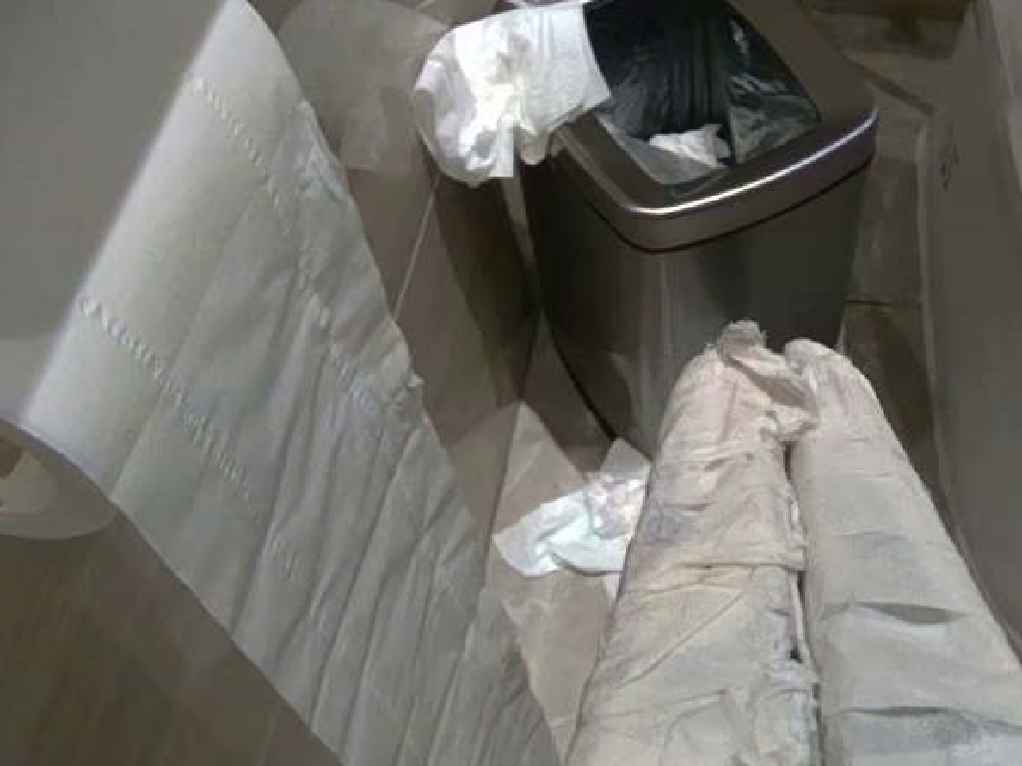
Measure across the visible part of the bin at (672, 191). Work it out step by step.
Actual size: about 22.8 cm
Opposite edges: (528, 221), (872, 150)
Size in pixels = sqrt((872 - 528)^2 + (221 - 150)^2) = 351 px
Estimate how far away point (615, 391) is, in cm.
82.2
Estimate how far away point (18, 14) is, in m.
0.216
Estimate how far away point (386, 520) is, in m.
0.341
